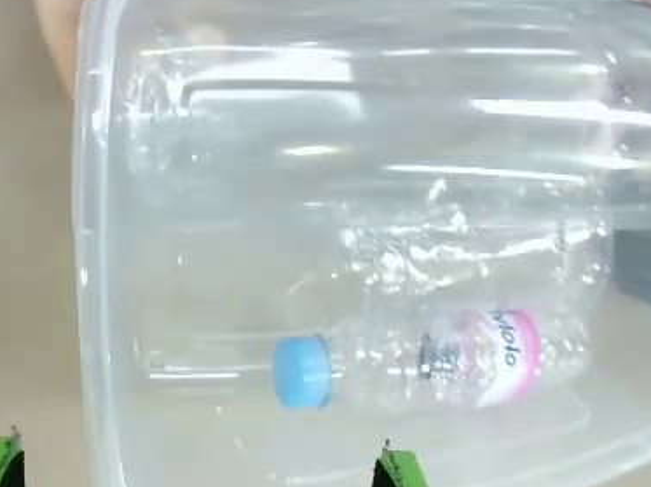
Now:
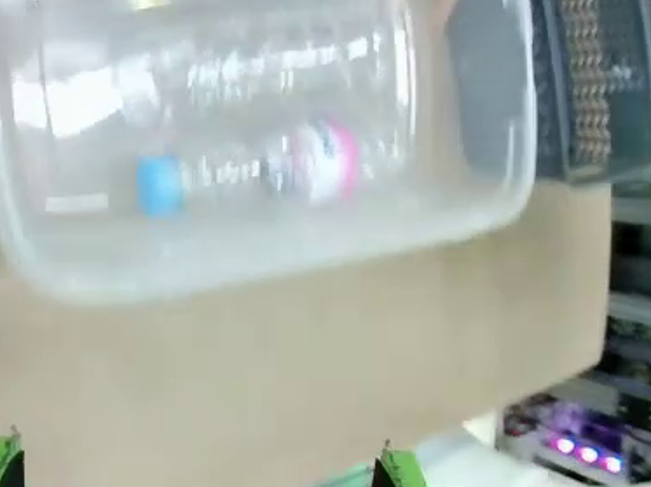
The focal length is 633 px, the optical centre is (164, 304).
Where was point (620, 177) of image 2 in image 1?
out of view
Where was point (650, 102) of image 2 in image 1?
out of view
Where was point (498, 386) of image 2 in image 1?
out of view
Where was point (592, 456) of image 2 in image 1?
out of view
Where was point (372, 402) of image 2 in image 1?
out of view
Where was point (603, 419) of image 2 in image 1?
out of view
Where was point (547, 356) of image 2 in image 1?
out of view
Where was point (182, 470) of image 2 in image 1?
out of view
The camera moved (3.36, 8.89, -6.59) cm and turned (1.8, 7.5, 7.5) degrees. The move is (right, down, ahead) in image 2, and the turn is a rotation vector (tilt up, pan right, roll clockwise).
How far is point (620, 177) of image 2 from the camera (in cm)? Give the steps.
Match in image 1: out of view, so can't triangulate
Estimated depth: about 49.5 cm
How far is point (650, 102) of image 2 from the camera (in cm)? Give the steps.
Match in image 1: out of view, so can't triangulate
Estimated depth: about 47.5 cm
